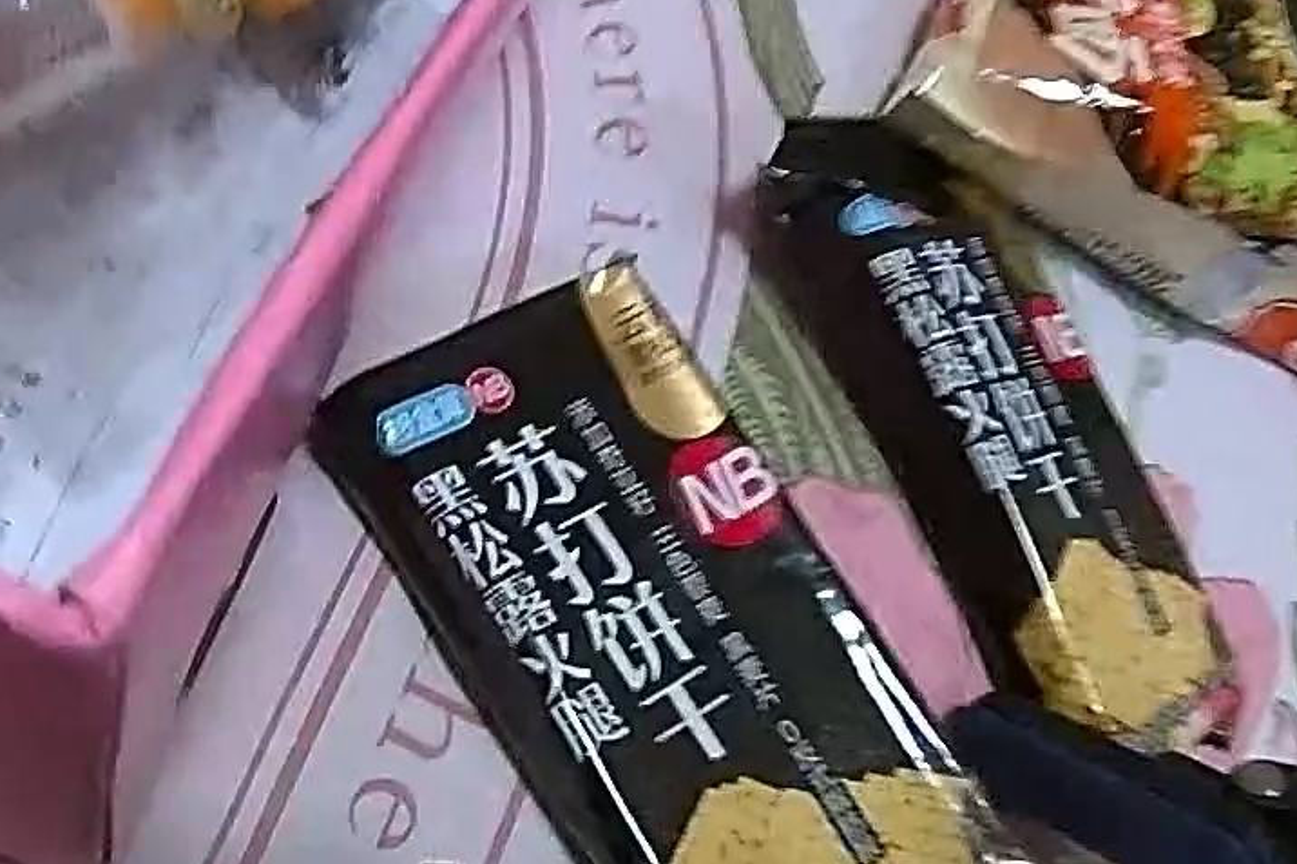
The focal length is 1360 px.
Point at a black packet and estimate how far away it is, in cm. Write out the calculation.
Pixel: (600, 551)
Endpoints: (519, 767), (831, 566)
Size in the image = sqrt((831 - 519)^2 + (767 - 566)^2) = 371 px
Physical size ≈ 5.0 cm
Depth = focal length * physical size / size in the image = 1360 * 5.0 / 371 = 18.3 cm
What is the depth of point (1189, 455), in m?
0.265
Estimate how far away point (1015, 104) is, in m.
0.235
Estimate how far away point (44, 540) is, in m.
0.160
